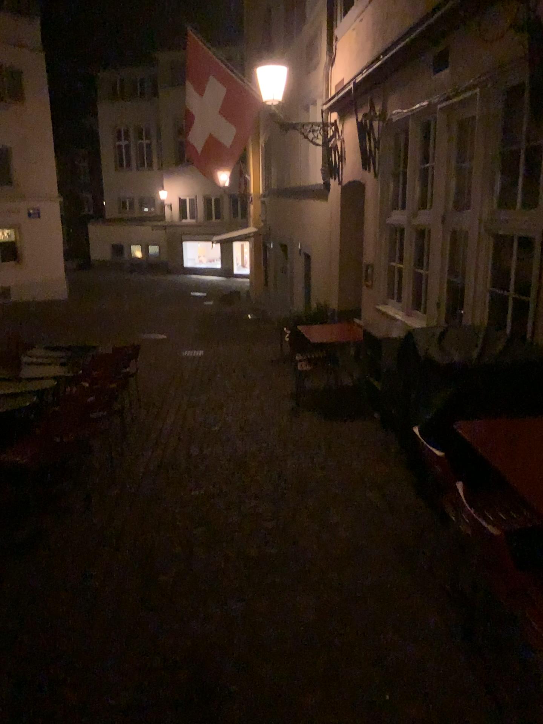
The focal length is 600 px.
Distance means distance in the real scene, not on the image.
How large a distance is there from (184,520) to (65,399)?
1.04m

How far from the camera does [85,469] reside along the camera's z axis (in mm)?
4445

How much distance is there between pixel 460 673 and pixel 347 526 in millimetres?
1297

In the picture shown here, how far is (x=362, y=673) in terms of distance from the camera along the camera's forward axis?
2254mm

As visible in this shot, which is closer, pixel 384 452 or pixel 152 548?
pixel 152 548

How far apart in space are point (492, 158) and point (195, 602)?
12.7ft

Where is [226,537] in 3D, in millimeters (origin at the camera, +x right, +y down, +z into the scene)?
(-249, 1035, 3396)

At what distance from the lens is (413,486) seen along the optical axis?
13.3 ft

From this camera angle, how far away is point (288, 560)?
3111mm

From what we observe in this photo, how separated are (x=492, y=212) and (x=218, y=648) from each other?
3.73m

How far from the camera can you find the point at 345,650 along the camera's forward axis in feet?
7.82

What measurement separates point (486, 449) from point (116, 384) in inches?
115

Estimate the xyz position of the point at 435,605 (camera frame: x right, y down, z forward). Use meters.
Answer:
(0.73, 1.12, 2.67)

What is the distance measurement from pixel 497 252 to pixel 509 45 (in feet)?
4.74

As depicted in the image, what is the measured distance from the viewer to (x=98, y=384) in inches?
179

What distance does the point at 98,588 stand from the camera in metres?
2.93

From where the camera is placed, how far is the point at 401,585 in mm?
2838

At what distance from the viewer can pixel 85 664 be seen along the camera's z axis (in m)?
2.36

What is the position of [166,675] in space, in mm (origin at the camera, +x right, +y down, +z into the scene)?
(-389, 1211, 2264)
